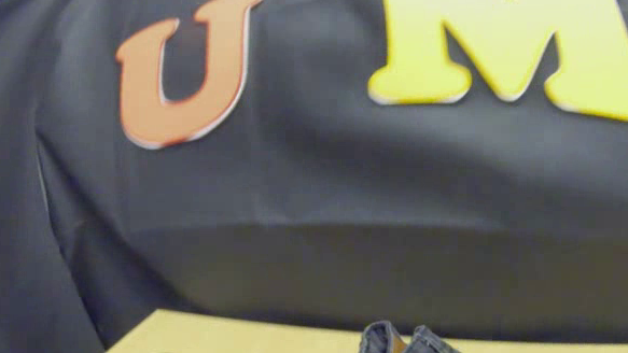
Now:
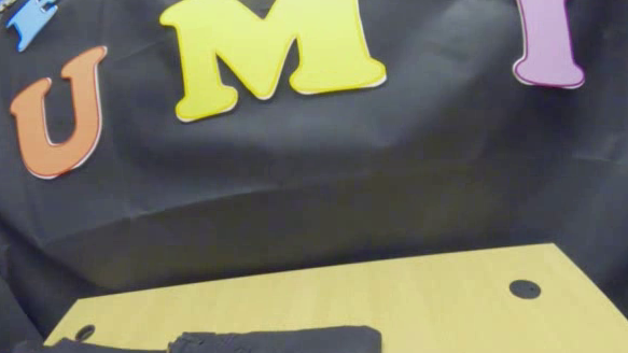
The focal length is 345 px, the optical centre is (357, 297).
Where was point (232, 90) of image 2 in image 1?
[462, 75]
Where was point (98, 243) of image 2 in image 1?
[203, 249]
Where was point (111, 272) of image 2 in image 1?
[212, 288]
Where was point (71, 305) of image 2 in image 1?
[146, 316]
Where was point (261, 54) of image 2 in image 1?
[508, 38]
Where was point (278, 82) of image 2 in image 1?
[530, 81]
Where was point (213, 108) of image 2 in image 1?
[430, 92]
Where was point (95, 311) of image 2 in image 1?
[179, 335]
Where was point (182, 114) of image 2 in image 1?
[378, 90]
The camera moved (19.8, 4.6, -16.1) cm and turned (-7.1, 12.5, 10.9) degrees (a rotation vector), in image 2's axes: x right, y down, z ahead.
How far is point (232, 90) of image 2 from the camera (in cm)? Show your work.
In image 1: (462, 75)
Lens distortion: too large to triangulate
Estimated depth: about 43.7 cm
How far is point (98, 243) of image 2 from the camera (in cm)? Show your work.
In image 1: (203, 249)
Lens distortion: too large to triangulate
Estimated depth: about 58.1 cm
